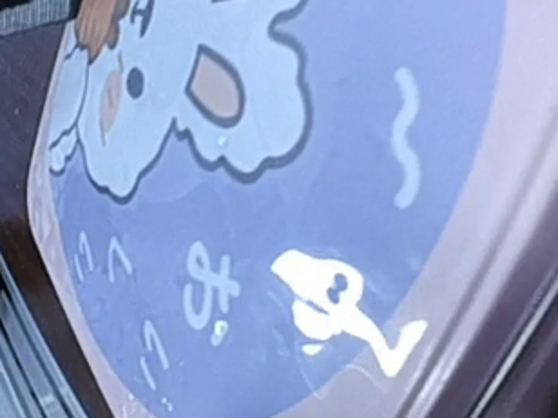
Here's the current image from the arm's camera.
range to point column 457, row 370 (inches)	2.9
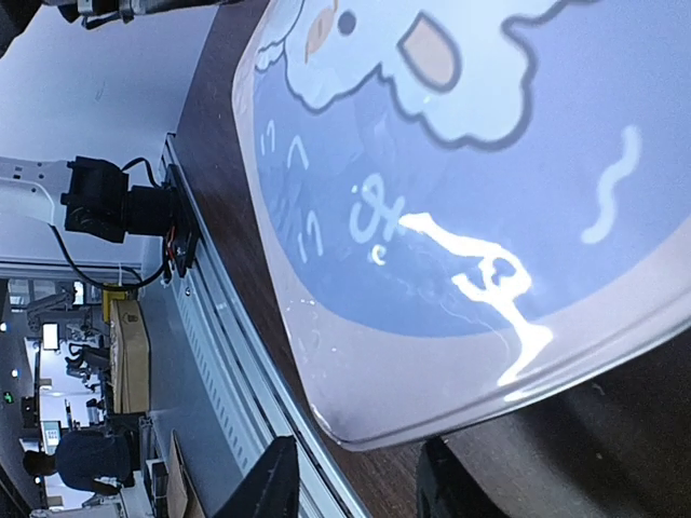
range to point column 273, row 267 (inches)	4.6
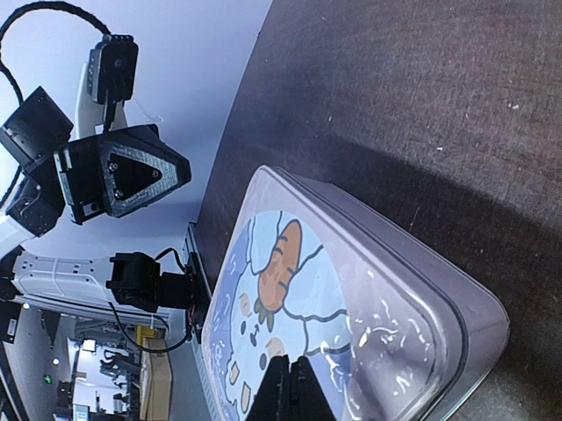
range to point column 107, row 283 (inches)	15.6
